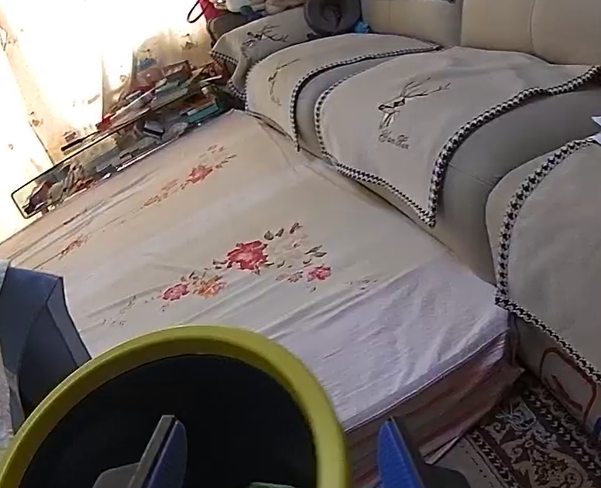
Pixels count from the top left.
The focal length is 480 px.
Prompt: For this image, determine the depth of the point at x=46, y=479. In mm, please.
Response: 263 mm

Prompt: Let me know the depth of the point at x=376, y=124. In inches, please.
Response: 41.3 in

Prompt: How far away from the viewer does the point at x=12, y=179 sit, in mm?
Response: 2454 mm

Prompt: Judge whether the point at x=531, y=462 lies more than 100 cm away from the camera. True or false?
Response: false

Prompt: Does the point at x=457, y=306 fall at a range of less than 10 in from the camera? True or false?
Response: false

